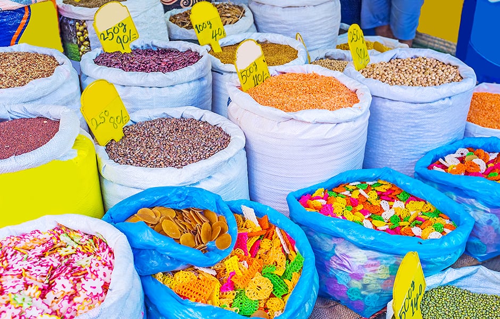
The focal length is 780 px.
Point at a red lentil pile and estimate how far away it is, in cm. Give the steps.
Pixel: (303, 93)
Edges: (248, 91), (356, 95)
Apparent size = √((356 - 248)² + (95 - 91)²) = 108 px
Real size ≈ 35.1 cm
Distance from the camera = focal length · real size / apparent size = 780 · 35.1 / 108 = 253.5 cm
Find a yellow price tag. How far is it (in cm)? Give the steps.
Pixel: (103, 111)
Edges: (94, 81), (112, 139)
Apparent size = √((112 - 94)² + (139 - 81)²) = 61 px
Real size ≈ 18.2 cm
Distance from the camera = focal length · real size / apparent size = 780 · 18.2 / 61 = 232.7 cm
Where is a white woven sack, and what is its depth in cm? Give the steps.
Pixel: (193, 174)
Edges: (100, 173), (246, 156)
Apparent size = √((246 - 100)² + (173 - 156)²) = 147 px
Real size ≈ 42.8 cm
Distance from the camera = focal length · real size / apparent size = 780 · 42.8 / 147 = 227.1 cm
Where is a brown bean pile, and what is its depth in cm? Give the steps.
Pixel: (167, 143)
Edges: (106, 149), (230, 137)
Apparent size = √((230 - 106)² + (149 - 137)²) = 125 px
Real size ≈ 37.9 cm
Distance from the camera = focal length · real size / apparent size = 780 · 37.9 / 125 = 236.5 cm
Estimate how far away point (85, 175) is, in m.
2.182
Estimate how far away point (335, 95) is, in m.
2.489
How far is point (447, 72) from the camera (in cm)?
270.3
